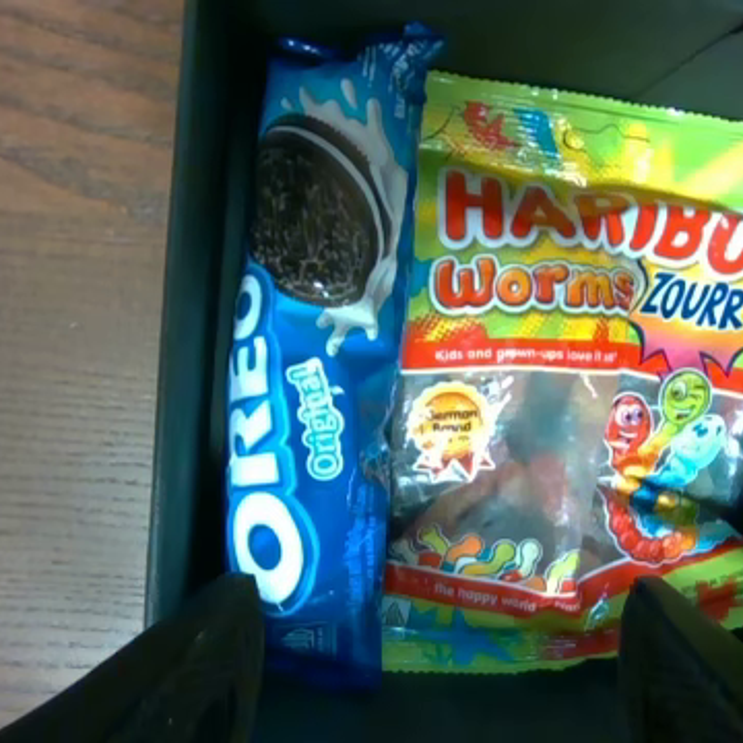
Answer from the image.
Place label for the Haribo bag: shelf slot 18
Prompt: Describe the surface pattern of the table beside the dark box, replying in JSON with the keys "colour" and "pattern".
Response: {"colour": "brown", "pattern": "wood grain"}

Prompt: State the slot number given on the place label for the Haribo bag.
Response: The label gives shelf slot 18 for the Haribo bag.

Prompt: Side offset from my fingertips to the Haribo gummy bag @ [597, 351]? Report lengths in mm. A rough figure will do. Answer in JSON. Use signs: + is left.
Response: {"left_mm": -50}

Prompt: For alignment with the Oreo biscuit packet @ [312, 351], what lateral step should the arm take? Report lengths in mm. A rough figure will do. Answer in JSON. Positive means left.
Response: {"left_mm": 31}

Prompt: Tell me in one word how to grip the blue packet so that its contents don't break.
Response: Gently

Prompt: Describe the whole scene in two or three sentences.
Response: A dark box sits on a brown wooden surface and holds two snack packages side by side. On the left is a blue Oreo Original packet, and on the right is a colourful bag of Haribo Worms Zourr sweets. Dark gripper fingers reach in from the bottom corners of the view.

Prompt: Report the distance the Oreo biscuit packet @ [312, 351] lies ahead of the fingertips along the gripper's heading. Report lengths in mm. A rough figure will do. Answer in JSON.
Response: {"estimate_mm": 86}

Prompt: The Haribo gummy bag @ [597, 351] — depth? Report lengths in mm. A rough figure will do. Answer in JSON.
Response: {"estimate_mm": 206}

